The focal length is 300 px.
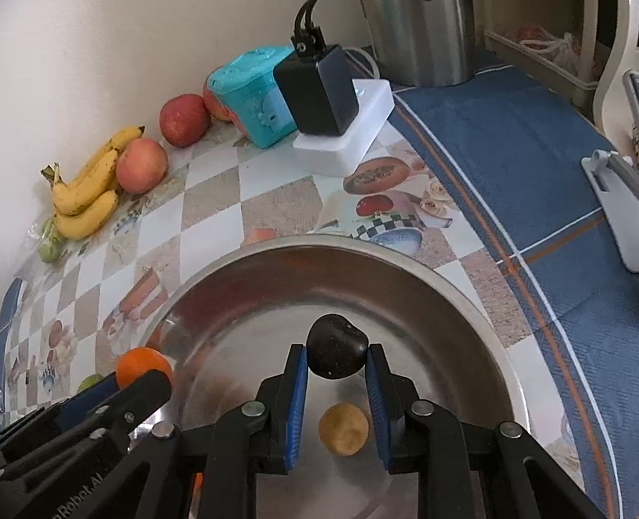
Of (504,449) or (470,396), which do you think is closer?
(504,449)

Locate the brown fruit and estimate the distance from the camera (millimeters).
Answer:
(343, 429), 120 millimeters

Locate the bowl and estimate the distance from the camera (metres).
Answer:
(431,279), 0.133 metres

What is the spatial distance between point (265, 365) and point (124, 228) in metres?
0.271

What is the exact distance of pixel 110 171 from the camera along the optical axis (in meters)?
0.318

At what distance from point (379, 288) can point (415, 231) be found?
0.182ft

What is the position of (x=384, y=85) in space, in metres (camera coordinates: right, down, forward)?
(0.059, -0.166, 0.242)

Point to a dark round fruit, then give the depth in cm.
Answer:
(337, 352), 11.7 cm

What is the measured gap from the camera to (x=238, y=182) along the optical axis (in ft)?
0.887

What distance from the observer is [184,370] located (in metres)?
0.180

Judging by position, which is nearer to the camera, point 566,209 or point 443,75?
point 566,209

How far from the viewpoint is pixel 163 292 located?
0.760 ft

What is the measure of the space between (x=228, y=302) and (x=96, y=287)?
0.225m

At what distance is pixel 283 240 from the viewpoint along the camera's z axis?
0.173 m

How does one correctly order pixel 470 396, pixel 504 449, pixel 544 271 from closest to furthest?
pixel 504 449 < pixel 470 396 < pixel 544 271

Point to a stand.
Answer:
[620,215]

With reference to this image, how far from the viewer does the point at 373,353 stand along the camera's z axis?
0.107 meters

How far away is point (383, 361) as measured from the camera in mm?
101

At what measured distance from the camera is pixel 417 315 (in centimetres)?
14.4

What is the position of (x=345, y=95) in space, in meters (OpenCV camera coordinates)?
(0.018, -0.124, 0.198)

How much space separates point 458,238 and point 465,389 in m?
0.096
